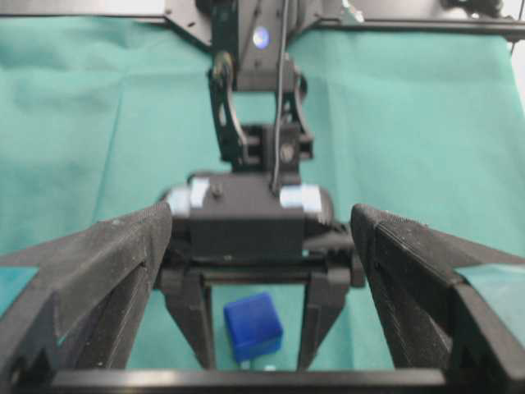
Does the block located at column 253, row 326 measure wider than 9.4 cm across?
no
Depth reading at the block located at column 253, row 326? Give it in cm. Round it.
39 cm
